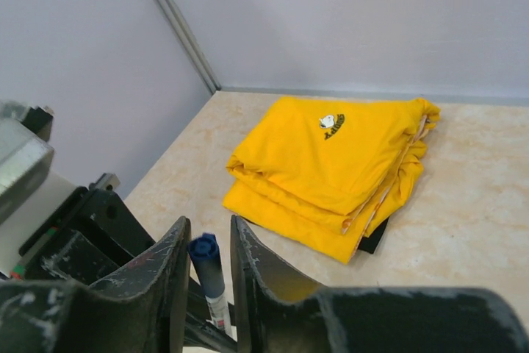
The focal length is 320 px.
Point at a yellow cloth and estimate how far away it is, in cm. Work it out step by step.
Position in the image: (324, 165)
Edge pixels: (258, 125), (410, 192)
Apparent size = √((410 - 258)² + (192 - 125)²) = 166 px
Actual size ≈ 27.5 cm
Depth = focal length · actual size / apparent size = 320 · 27.5 / 166 = 53.0 cm
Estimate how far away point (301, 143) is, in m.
0.539
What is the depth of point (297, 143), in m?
0.544
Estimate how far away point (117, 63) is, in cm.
75.1
